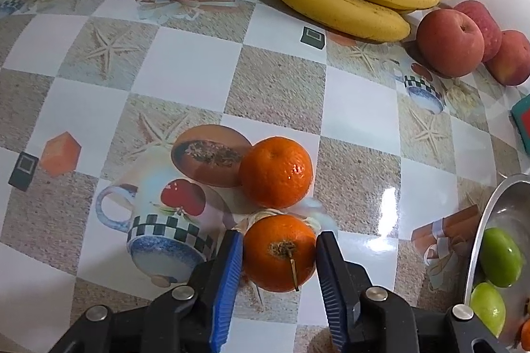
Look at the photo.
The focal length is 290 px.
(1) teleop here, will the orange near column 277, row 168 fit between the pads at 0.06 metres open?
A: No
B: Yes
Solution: B
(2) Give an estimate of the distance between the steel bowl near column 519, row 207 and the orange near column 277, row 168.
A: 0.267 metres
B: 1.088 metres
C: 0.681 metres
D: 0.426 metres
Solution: A
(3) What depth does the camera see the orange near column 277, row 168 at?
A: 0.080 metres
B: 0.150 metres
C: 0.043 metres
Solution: B
